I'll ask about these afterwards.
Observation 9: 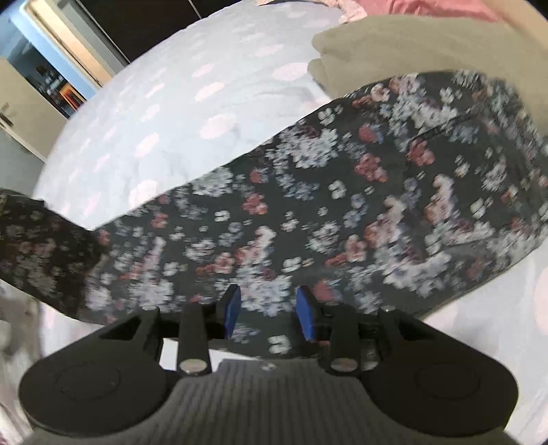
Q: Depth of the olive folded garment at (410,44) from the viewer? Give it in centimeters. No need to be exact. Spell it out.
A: twenty-three centimetres
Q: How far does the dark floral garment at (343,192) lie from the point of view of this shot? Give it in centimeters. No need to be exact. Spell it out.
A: twenty-three centimetres
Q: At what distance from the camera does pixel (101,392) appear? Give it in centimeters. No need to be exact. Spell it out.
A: four centimetres
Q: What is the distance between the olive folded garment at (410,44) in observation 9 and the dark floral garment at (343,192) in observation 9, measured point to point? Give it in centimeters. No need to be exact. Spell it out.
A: twenty-four centimetres
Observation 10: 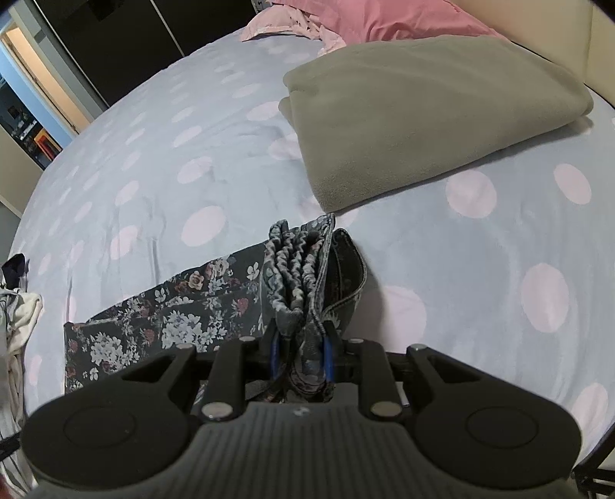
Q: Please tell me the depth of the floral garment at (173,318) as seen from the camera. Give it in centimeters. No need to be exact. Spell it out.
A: thirty centimetres
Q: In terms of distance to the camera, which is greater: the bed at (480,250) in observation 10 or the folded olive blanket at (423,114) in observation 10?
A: the folded olive blanket
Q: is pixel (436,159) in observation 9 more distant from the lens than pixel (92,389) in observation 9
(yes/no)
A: yes
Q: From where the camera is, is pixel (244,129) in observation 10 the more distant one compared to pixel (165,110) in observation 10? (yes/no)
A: no
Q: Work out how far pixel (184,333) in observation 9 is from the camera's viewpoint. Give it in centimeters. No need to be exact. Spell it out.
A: seven centimetres
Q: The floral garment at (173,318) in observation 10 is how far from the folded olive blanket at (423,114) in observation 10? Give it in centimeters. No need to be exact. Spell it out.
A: thirty-nine centimetres
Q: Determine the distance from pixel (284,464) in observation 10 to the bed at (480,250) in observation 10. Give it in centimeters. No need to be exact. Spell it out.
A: twenty-nine centimetres
